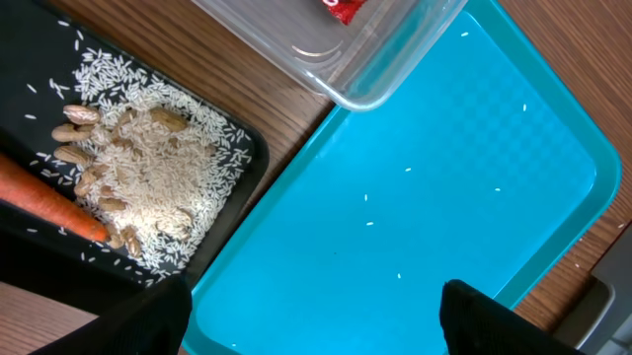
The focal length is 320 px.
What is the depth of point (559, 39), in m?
0.301
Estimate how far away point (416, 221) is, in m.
0.319
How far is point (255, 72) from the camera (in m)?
0.259
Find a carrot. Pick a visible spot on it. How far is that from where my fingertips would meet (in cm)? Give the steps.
Where the fingertips would meet: pixel (314, 291), depth ≈ 9.5 cm
Carrot: pixel (25, 191), depth ≈ 22.8 cm
Forward = object depth - fingertip depth = 22.8 - 9.5 = 13.3 cm
Right of the fingertips ≈ -20.9 cm
Down from the fingertips ≈ -2.4 cm
Distance = sqrt(forward^2 + right^2 + down^2) = sqrt(13.3^2 + (-20.9)^2 + (-2.4)^2) = 24.9 cm
